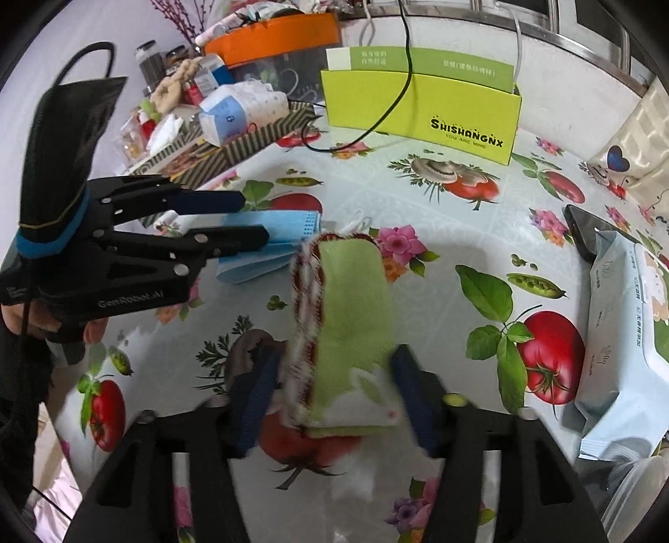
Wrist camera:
<question>Of the point at [450, 174] and the point at [312, 466], which is a longer way from the camera?
[1] the point at [450, 174] [2] the point at [312, 466]</question>
<answer>[1]</answer>
<question>Where along the depth axis is the point at [511, 369], counting from the camera?
[1] 12.2 cm [2] 6.6 cm</question>
<answer>[1]</answer>
<question>distance from camera to the point at [358, 149]?
[1] 125.9 cm [2] 28.4 cm [3] 59.8 cm [4] 265.0 cm</question>
<answer>[2]</answer>
<question>Depth of the point at [300, 457] from the viewer?
[1] 23.3 cm [2] 11.5 cm</question>
<answer>[2]</answer>
<question>whats closer to the camera the point at [372, 101] or the point at [504, 195]
[1] the point at [504, 195] [2] the point at [372, 101]</question>
<answer>[1]</answer>
